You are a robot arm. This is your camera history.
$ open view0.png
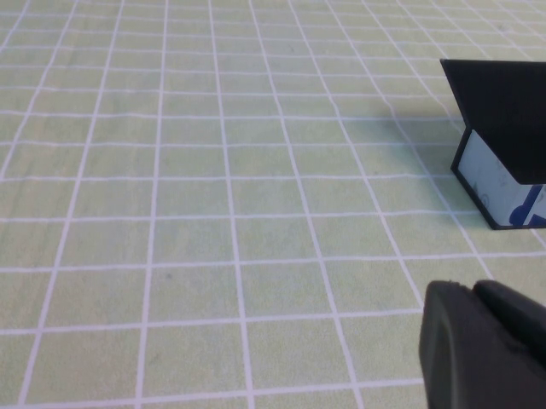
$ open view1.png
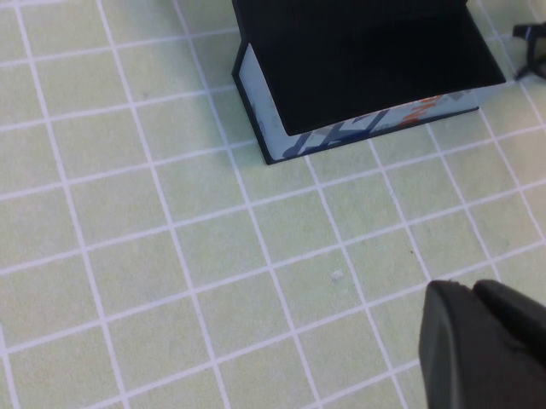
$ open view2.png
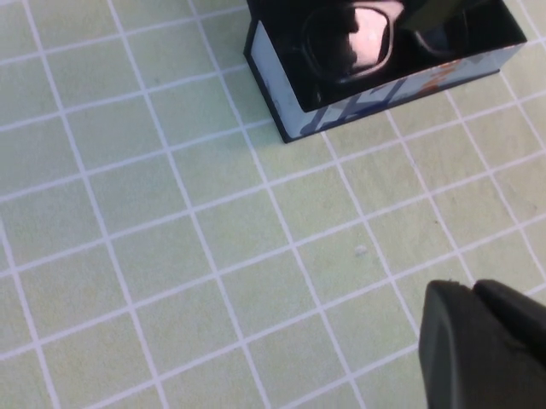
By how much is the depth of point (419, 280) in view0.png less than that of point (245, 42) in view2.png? 1.8 inches
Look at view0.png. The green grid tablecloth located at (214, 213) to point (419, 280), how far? 5.2 inches
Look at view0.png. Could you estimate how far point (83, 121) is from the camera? 15.7 inches
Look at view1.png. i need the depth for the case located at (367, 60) 12.6 inches
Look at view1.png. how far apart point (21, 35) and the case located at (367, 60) 8.4 inches
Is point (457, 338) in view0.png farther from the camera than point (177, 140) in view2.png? no
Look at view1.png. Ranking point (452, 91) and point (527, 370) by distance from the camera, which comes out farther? point (452, 91)
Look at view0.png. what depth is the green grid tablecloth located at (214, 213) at 12.9 inches
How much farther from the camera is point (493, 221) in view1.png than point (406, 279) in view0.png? 2.2 inches
